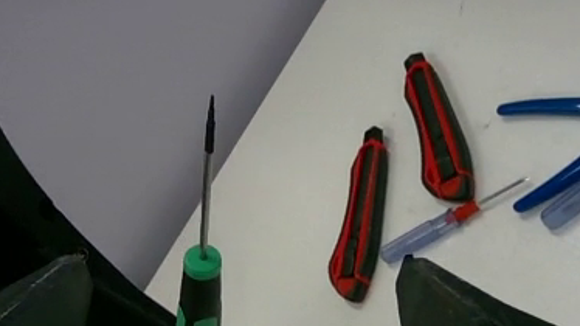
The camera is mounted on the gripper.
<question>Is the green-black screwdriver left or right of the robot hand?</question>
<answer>left</answer>
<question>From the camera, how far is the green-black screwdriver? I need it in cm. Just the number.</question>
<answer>16.7</answer>
